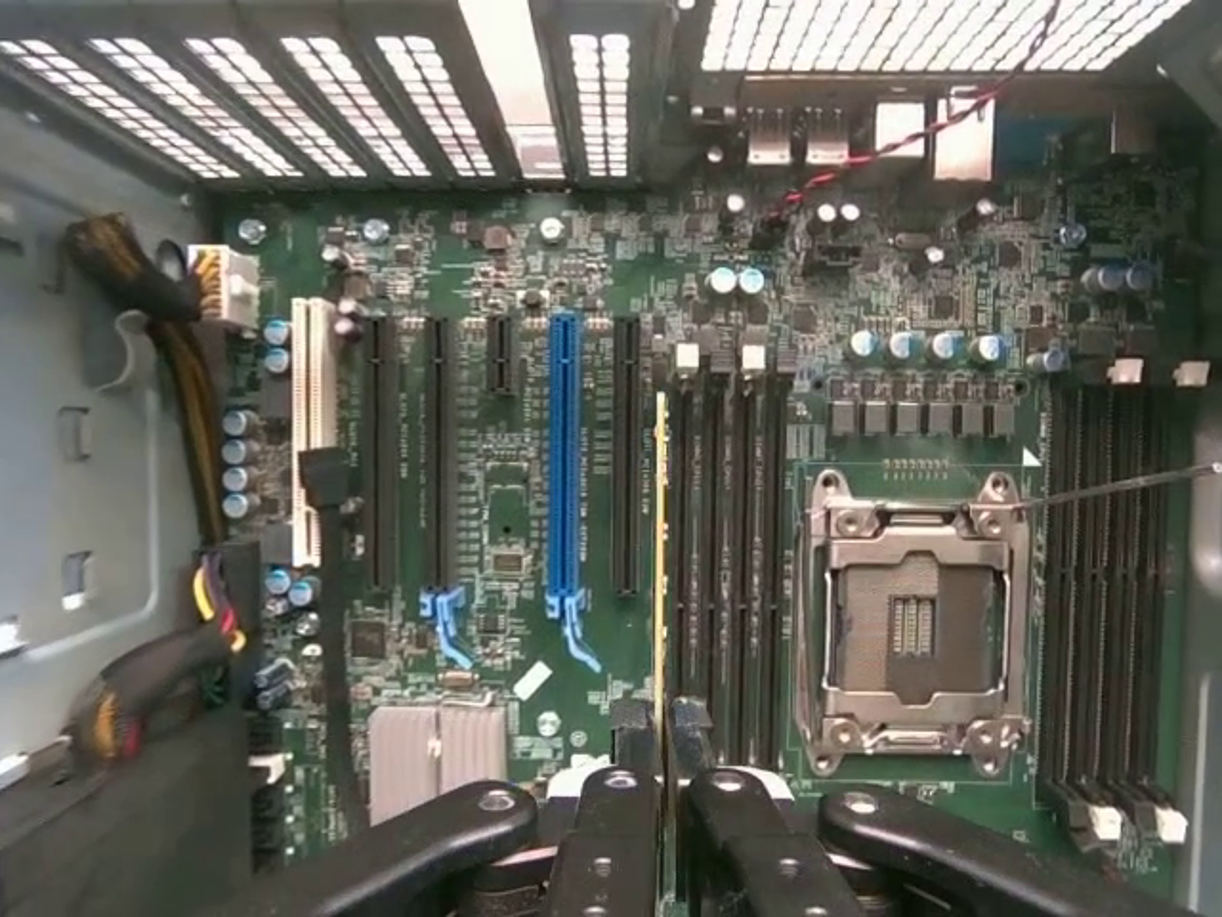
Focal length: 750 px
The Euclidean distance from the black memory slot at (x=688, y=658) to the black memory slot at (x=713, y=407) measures 0.083 m.
